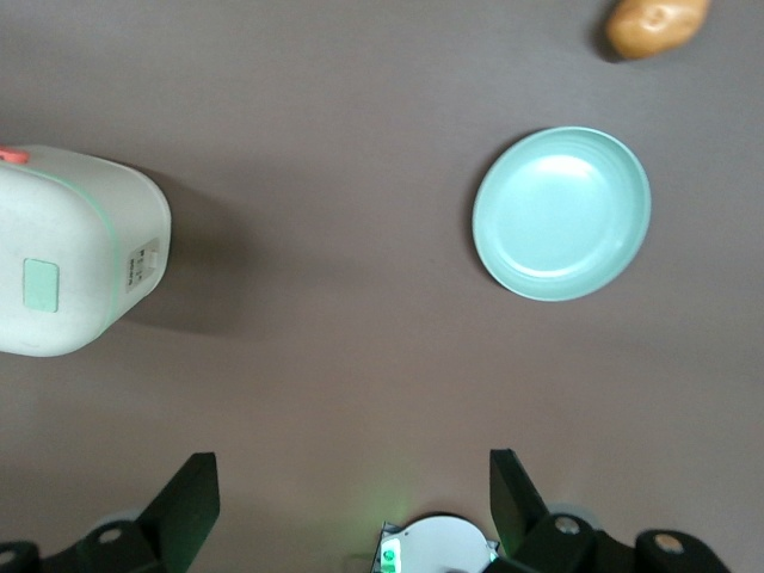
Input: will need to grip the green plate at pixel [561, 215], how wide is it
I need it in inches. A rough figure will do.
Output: 8 inches
